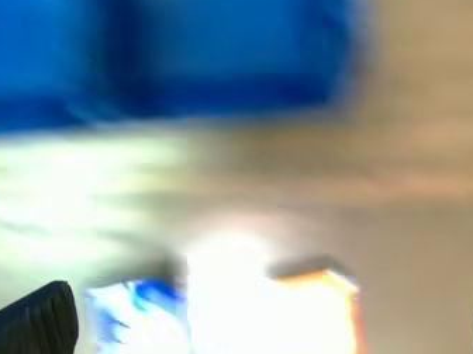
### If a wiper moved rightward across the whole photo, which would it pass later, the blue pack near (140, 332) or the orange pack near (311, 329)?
the orange pack

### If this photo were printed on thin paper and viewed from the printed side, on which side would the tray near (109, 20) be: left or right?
left

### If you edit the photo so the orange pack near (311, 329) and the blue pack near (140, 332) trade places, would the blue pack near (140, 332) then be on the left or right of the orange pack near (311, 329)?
right

